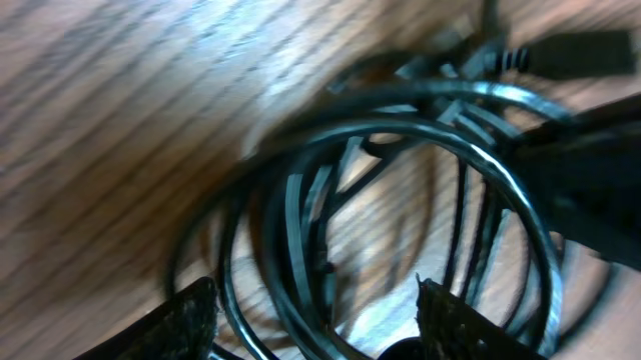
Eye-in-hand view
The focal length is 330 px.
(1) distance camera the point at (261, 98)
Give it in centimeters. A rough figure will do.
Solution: 10 cm or so.
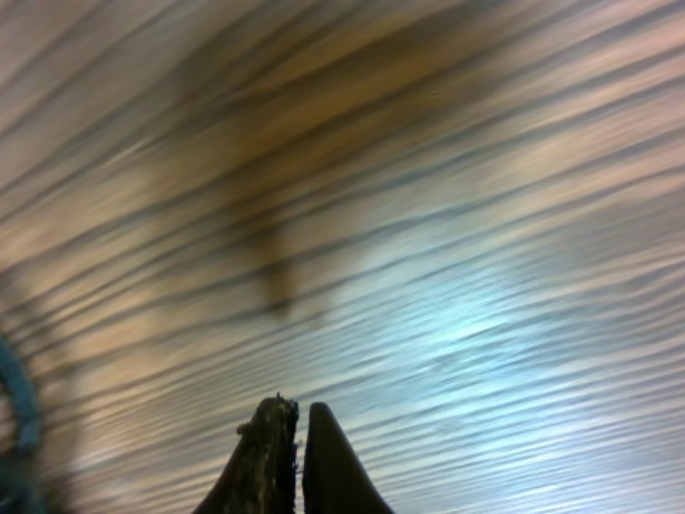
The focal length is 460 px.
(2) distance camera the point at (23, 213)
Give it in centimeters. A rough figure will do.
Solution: 10 cm or so.
